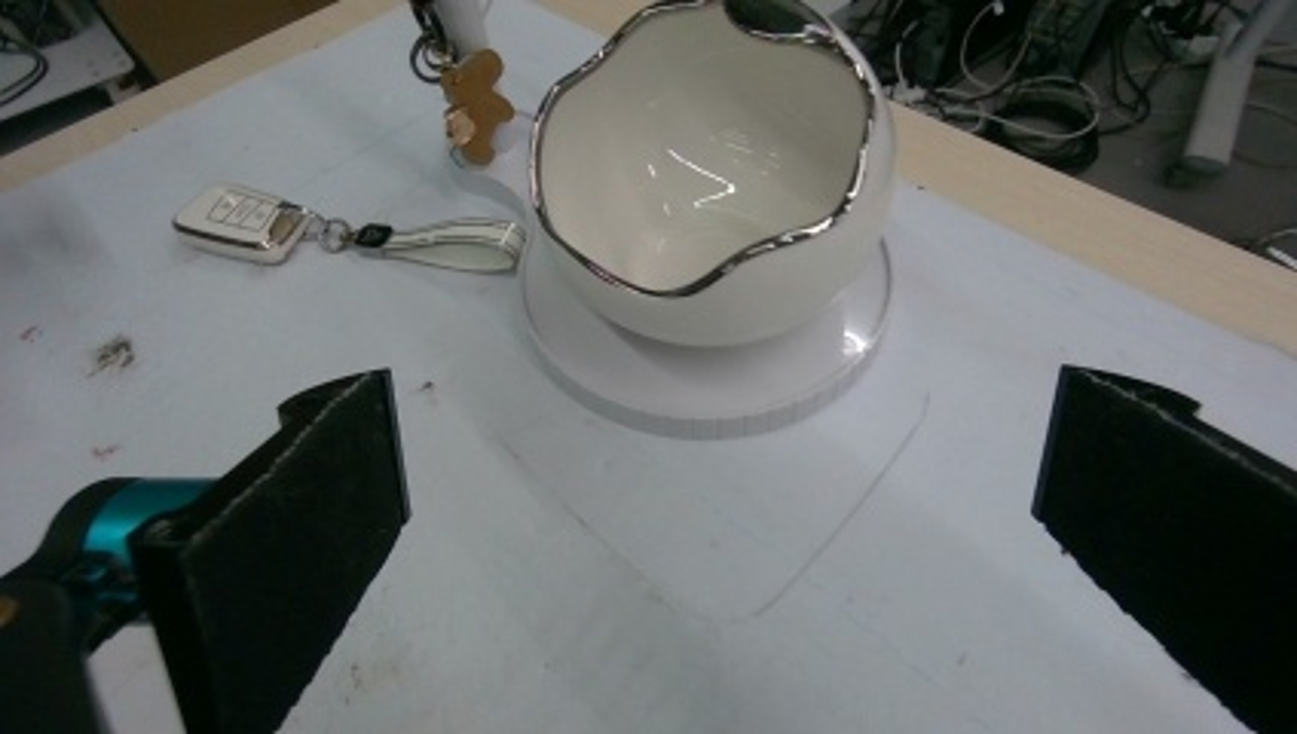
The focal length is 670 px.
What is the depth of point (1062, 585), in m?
0.224
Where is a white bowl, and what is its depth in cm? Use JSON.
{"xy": [714, 148], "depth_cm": 29.0}
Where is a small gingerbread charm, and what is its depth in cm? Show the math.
Location: (478, 111)
Edge pixels: (469, 55), (487, 164)
Apparent span = √((487 - 469)² + (164 - 55)²) = 110 px
Real span ≈ 5.3 cm
Distance from the camera = focal length · real span / apparent span = 670 · 5.3 / 110 = 32.3 cm
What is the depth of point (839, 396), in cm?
27.0
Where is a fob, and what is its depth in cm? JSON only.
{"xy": [237, 221], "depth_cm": 33.3}
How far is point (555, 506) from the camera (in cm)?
25.0
